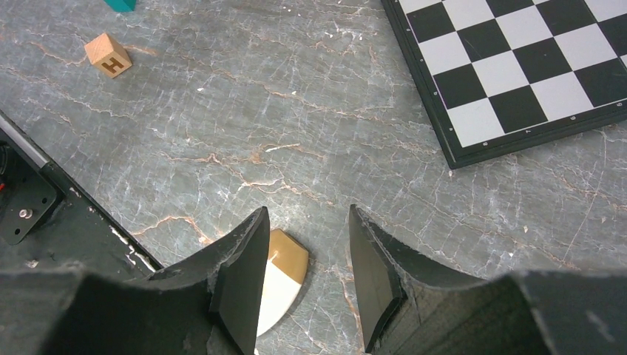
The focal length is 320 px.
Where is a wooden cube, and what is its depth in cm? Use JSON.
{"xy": [107, 55], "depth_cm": 34.5}
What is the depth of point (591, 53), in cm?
26.4
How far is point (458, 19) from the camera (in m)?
0.292
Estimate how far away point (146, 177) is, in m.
0.330
